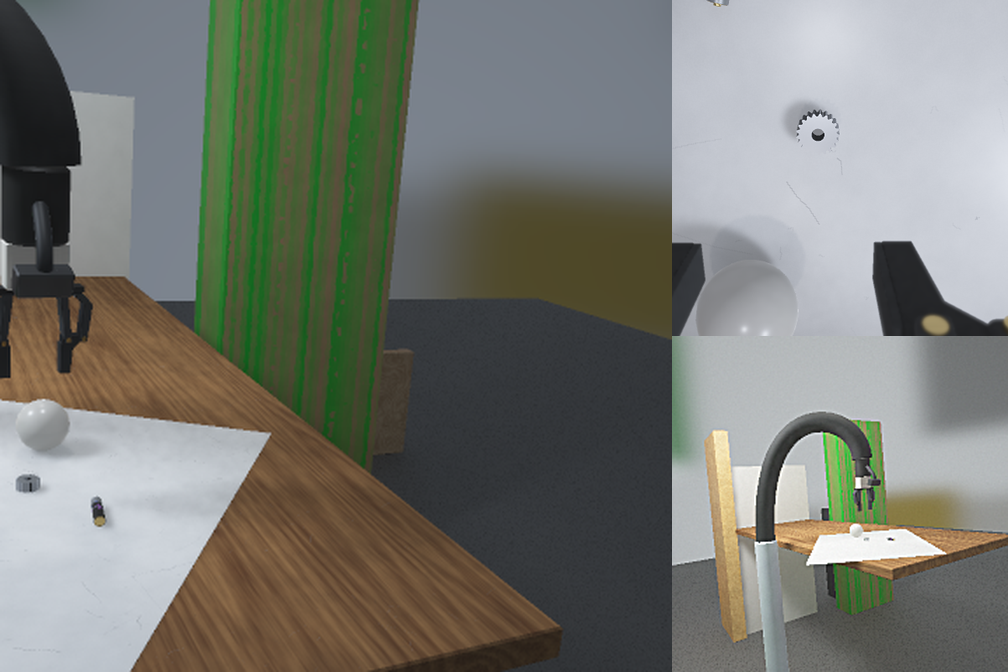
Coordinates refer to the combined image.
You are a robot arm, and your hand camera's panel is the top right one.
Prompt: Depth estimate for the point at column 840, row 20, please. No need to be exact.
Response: approximately 20 centimetres

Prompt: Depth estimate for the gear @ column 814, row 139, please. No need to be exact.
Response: approximately 21 centimetres

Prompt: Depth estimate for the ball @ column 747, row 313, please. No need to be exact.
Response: approximately 20 centimetres

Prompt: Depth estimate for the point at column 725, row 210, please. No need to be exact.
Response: approximately 23 centimetres

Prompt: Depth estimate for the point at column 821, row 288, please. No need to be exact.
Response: approximately 26 centimetres

